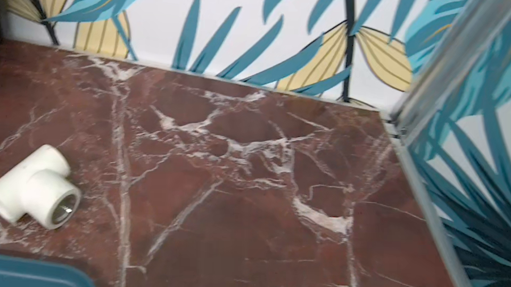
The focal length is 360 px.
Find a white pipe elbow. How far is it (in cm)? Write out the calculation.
Location: (34, 190)
Edges: (15, 166), (61, 224)
Size in the image = √((61 - 15)² + (224 - 166)²) = 74 px
Actual size ≈ 5.9 cm
Depth = focal length · actual size / size in the image = 360 · 5.9 / 74 = 28.7 cm
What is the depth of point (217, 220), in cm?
35.2
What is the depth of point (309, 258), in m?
0.34
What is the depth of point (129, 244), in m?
0.32
